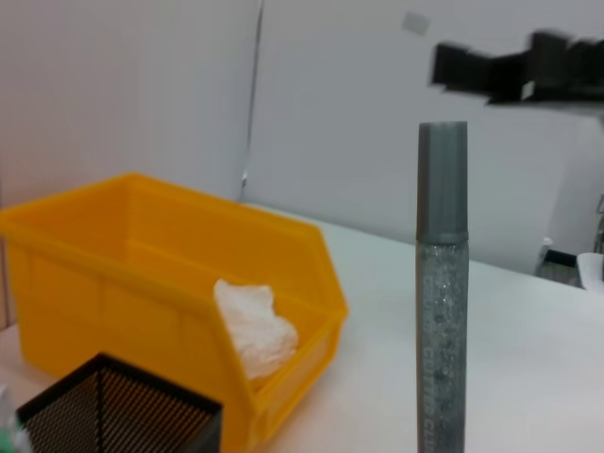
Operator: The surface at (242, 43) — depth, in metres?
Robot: roughly 0.723 metres
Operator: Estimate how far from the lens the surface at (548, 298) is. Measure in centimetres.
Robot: roughly 64.0 centimetres
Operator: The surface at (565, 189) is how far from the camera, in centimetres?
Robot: roughly 232.4 centimetres
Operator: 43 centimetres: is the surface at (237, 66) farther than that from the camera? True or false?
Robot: true
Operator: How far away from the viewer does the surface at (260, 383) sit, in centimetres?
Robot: roughly 41.1 centimetres
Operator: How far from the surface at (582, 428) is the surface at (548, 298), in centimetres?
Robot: roughly 22.0 centimetres
